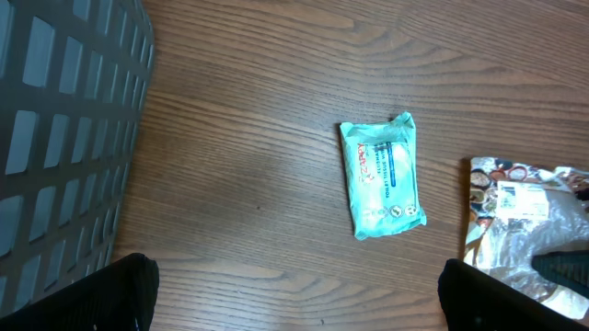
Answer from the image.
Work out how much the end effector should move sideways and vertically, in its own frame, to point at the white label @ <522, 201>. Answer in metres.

0.259 metres right; 0.113 metres down

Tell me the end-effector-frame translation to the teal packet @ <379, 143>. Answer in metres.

0.087 metres right; 0.043 metres down; 0.218 metres forward

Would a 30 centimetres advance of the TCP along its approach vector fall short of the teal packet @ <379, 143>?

no

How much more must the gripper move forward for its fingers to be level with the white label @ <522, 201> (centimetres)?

21.7 centimetres

